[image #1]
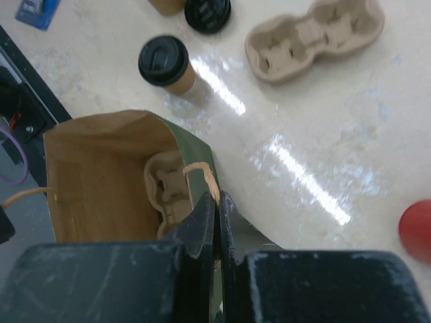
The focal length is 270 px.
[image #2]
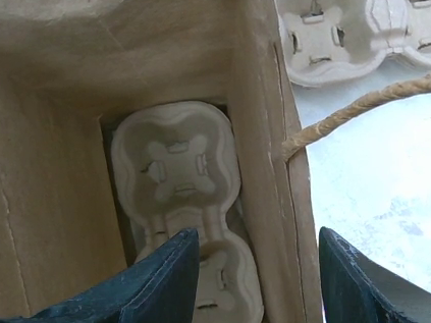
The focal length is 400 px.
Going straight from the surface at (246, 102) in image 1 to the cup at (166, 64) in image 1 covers 160 millimetres.
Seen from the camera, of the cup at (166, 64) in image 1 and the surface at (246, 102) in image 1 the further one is the surface at (246, 102) in image 1.
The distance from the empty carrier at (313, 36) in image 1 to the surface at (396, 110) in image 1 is 188 millimetres.
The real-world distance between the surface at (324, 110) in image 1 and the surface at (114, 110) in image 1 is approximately 417 millimetres.
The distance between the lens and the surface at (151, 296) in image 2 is 86 millimetres.
